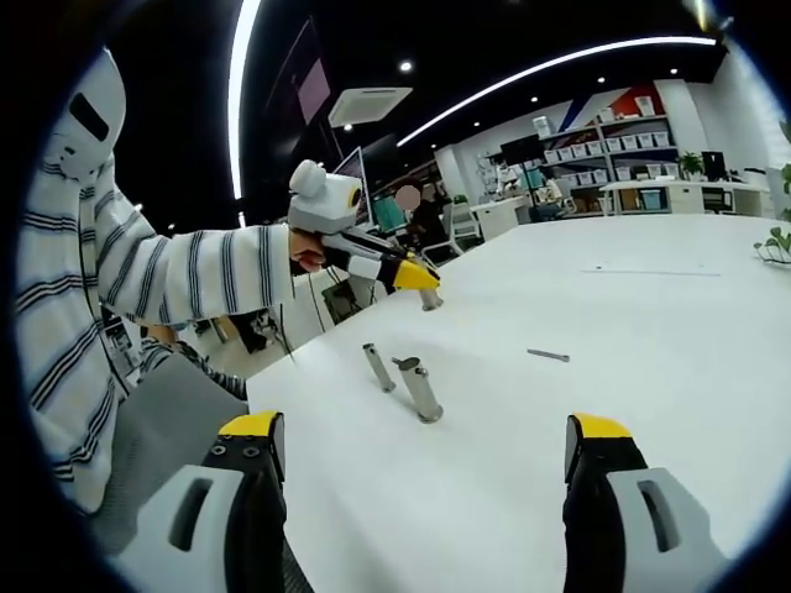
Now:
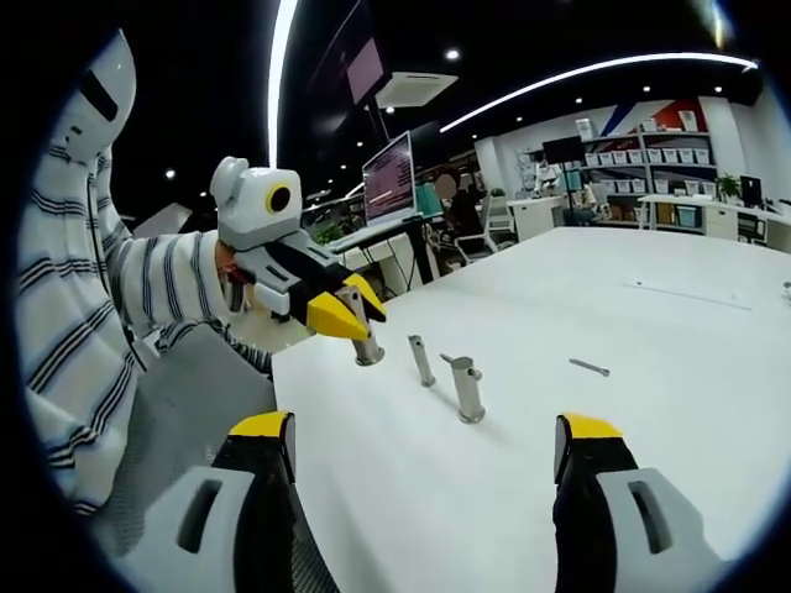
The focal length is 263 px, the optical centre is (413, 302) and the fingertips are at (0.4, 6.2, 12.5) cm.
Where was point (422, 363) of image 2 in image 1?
[379, 370]
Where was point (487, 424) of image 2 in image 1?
[445, 422]
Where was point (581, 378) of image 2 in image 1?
[540, 366]
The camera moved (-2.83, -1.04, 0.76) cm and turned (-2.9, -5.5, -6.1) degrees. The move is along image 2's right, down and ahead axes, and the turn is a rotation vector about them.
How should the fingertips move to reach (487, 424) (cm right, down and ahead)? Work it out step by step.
In image 1: (445, 422)
Lens distortion: too large to triangulate
Estimated depth: about 21.8 cm
Right of the camera: about 6.9 cm
Down from the camera: about 11.2 cm
From the fingertips = (right, down, depth) - fingertips = (6.9, 11.2, 21.8) - (0.4, 6.2, 12.5) = (6.5, 5.0, 9.3) cm
Between the fingers? no
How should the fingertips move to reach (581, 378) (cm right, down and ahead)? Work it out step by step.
In image 1: (540, 366)
Lens distortion: too large to triangulate
Estimated depth: about 22.7 cm
Right of the camera: about 17.7 cm
Down from the camera: about 7.9 cm
From the fingertips = (right, down, depth) - fingertips = (17.7, 7.9, 22.7) - (0.4, 6.2, 12.5) = (17.3, 1.7, 10.2) cm
Between the fingers? no
